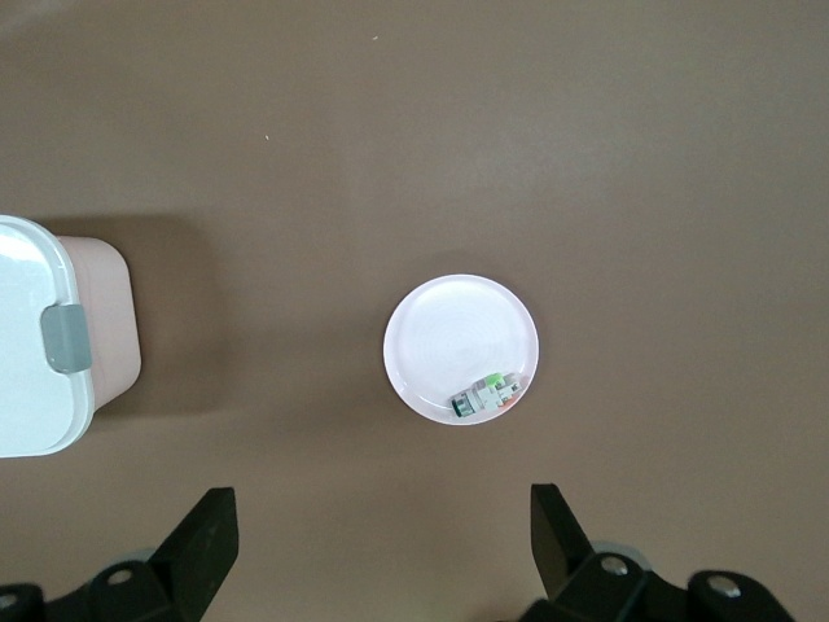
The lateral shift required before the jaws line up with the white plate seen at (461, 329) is 6.8 cm to the right.
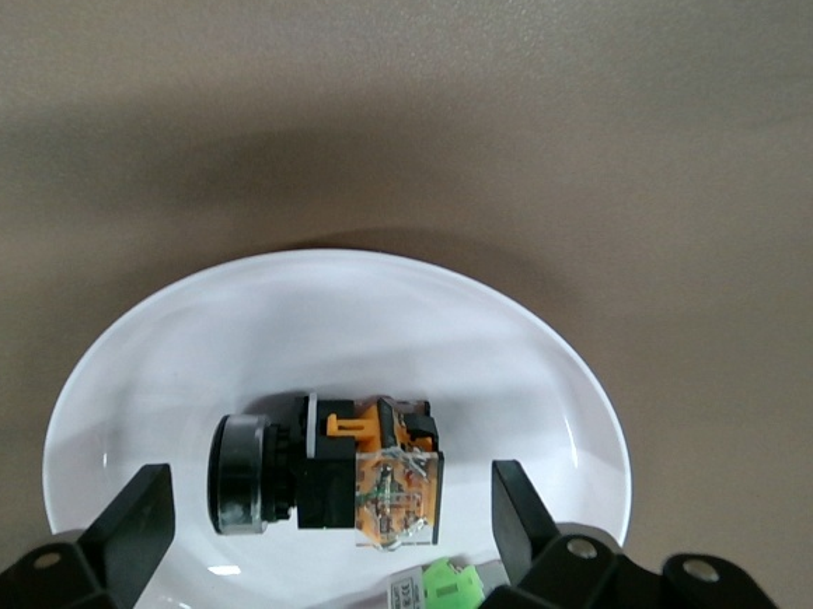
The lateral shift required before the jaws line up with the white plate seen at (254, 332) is 2.3 cm to the left.
